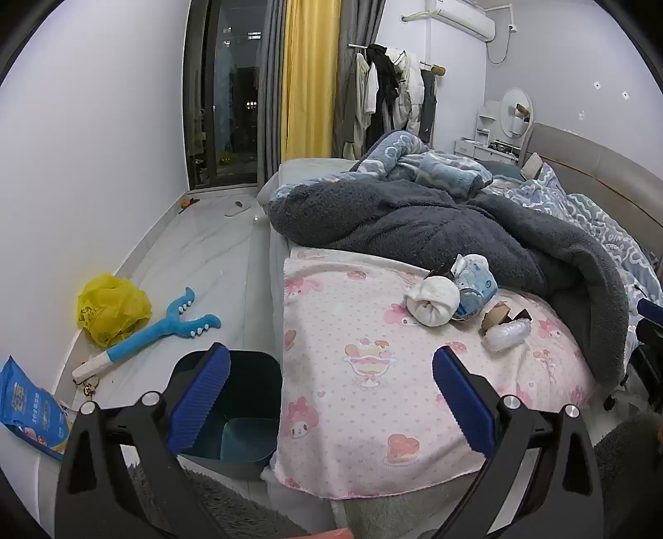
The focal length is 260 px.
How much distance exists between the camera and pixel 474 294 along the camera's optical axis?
0.29m

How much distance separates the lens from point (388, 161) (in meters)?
0.68

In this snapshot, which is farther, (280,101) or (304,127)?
(304,127)

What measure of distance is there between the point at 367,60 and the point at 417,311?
197.2 centimetres

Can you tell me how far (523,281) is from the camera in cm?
36.9

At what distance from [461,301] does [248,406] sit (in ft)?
1.81

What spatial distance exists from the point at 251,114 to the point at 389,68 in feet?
4.27

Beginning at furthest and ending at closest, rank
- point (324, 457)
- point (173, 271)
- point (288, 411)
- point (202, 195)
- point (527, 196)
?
point (202, 195) → point (173, 271) → point (527, 196) → point (288, 411) → point (324, 457)

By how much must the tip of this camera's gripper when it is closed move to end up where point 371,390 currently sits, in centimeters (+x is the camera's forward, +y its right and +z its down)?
(10.5, 4.2, 8.0)

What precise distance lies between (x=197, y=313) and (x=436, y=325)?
3.005 ft

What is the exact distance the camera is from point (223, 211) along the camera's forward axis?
176.7cm

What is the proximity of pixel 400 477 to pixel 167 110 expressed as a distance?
7.413 feet

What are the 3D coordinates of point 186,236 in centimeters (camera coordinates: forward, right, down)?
(145.9, -93.0, -25.5)

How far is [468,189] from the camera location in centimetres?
60.1

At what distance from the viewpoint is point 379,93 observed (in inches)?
59.67

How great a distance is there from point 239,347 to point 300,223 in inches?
21.82

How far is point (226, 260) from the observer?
1.23 metres

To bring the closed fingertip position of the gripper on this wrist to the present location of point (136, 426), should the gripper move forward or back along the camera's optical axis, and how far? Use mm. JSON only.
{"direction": "back", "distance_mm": 82}

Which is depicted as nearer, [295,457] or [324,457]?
[324,457]

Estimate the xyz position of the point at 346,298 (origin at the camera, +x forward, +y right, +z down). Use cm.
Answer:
(34.4, 2.2, 3.1)

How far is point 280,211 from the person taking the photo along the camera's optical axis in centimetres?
46.2

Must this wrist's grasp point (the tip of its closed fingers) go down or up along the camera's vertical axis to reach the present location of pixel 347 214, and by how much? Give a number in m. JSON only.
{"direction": "up", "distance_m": 0.137}

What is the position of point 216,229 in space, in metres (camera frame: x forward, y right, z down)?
(1.523, -0.736, -0.297)

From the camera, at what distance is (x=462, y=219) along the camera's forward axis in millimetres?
444

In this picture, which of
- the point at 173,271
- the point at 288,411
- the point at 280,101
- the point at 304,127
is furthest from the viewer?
the point at 304,127

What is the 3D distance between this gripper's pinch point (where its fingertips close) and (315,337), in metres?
0.17
